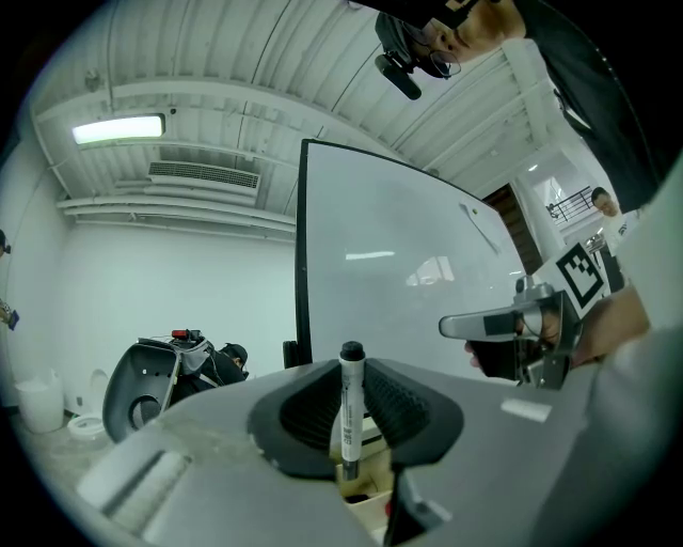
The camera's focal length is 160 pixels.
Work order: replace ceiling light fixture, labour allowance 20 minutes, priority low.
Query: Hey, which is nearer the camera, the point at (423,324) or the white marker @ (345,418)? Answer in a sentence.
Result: The white marker @ (345,418) is closest.
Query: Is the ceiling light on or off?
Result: On
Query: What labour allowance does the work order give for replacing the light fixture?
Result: 20 minutes
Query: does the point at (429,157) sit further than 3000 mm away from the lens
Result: no
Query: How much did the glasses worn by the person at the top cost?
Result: Can't tell from the photo
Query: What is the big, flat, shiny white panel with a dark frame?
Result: A whiteboard
